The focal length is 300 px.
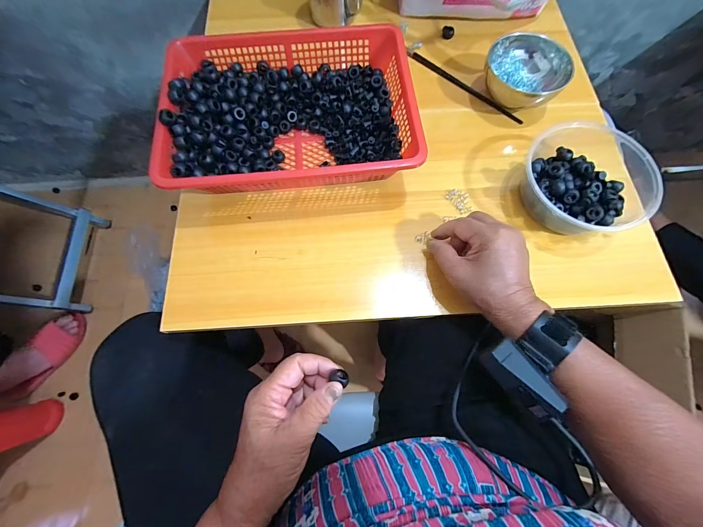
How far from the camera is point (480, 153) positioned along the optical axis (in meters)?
0.419

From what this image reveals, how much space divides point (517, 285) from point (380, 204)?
18.7 cm

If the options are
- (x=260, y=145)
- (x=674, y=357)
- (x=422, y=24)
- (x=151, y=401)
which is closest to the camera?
(x=151, y=401)

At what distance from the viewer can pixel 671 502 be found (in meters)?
0.214

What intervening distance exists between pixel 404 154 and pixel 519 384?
267mm

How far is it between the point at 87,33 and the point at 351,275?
0.748m

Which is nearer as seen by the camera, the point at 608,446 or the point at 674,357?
the point at 608,446

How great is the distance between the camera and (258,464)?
0.225 m

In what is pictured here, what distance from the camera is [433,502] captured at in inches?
8.82

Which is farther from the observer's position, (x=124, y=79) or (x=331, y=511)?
(x=124, y=79)

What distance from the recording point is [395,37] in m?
0.388

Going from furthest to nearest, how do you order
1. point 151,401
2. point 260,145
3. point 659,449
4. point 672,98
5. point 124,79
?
point 672,98, point 124,79, point 260,145, point 151,401, point 659,449

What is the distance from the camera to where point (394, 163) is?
1.136ft

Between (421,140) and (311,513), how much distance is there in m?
0.368

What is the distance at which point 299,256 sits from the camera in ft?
1.219

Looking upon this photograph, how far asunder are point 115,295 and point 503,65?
1047mm

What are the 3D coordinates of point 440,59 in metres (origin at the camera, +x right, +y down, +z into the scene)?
(0.140, -0.320, 0.476)

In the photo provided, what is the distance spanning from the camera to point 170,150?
13.72 inches

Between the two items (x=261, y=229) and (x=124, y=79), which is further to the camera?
(x=124, y=79)

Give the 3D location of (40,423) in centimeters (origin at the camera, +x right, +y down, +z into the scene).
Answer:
(-73.4, 37.8, 71.9)

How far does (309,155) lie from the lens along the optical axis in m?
0.419

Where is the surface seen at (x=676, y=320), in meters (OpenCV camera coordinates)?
(0.643, 0.113, 0.601)

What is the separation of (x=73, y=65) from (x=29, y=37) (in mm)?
70
